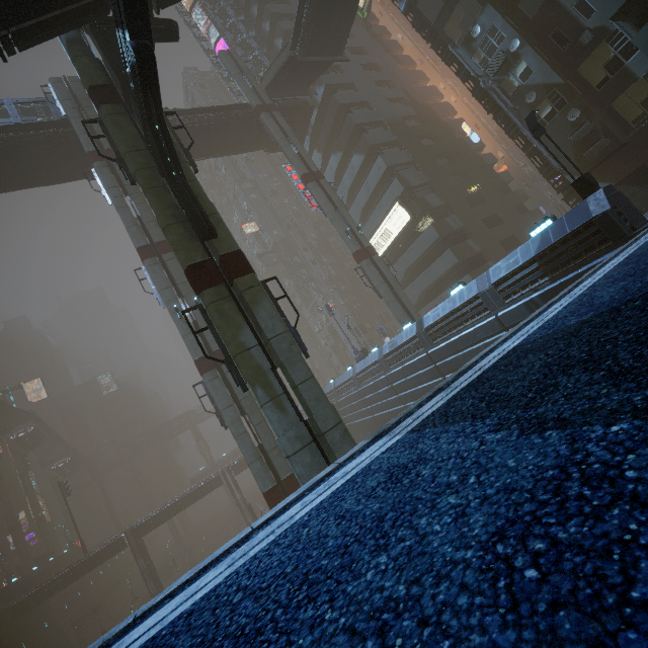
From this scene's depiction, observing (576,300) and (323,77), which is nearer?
(576,300)

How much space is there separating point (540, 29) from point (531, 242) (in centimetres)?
1631

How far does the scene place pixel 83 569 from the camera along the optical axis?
131 feet

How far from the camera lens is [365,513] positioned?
226 centimetres

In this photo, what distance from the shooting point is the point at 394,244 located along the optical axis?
36.2 meters

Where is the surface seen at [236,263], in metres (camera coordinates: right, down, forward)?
(-3.19, -2.20, 11.81)

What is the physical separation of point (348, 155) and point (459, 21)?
1693cm

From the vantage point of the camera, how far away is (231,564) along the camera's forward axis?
2.95 m

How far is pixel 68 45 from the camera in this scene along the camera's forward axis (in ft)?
44.3

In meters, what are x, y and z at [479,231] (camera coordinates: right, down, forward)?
(15.99, -9.53, 33.34)

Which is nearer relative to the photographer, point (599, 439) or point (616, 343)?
point (599, 439)

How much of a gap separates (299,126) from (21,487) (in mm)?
93333

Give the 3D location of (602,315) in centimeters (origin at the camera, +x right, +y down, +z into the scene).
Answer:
(302, -9, 351)

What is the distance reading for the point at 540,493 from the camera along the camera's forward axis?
138cm

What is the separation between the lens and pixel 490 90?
2195 centimetres

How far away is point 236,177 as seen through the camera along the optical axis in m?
67.2

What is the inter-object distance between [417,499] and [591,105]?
2679 cm

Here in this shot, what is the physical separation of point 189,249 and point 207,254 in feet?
1.96

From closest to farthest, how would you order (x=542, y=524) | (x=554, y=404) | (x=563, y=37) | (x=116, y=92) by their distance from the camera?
(x=542, y=524) → (x=554, y=404) → (x=116, y=92) → (x=563, y=37)

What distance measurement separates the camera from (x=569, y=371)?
99.8 inches

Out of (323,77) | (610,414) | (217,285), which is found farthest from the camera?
(323,77)

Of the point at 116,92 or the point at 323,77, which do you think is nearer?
the point at 116,92

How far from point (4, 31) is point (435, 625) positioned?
19183mm
